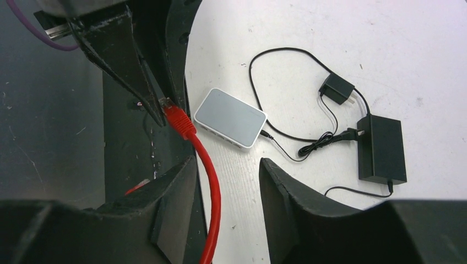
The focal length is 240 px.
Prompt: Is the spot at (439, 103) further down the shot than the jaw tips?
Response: no

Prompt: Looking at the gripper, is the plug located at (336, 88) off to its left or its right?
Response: right

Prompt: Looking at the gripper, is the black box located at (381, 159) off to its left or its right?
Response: right

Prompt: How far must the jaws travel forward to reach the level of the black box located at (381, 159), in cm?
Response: about 12.1 cm

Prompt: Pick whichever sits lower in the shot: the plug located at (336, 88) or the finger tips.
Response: the finger tips

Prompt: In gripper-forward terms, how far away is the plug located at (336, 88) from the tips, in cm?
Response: about 24.6 cm

